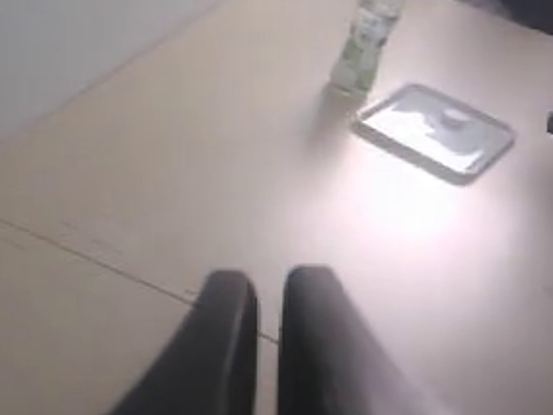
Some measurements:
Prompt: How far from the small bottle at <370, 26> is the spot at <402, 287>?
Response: About 475 millimetres apart.

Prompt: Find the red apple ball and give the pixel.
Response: I can't see the red apple ball here.

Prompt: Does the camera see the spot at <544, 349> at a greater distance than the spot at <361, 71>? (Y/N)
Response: N

